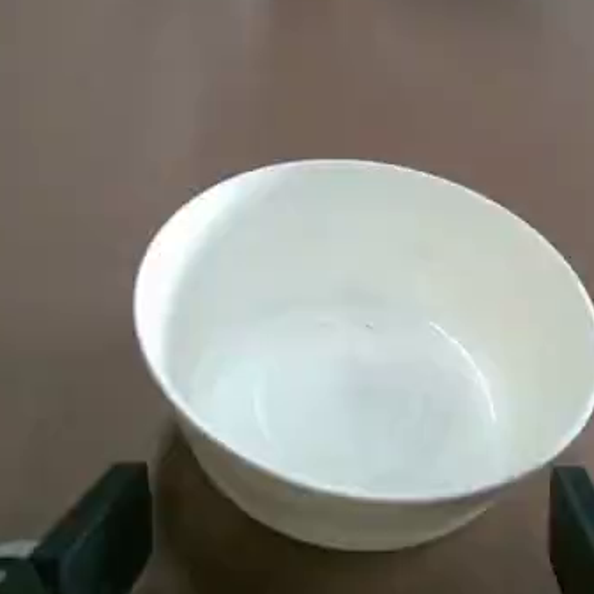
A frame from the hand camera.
[request] In this image, is the small round white bowl at [370, 349] less than 0.097 m from the tips of the fingers? Answer in JSON.
[reply] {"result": true}
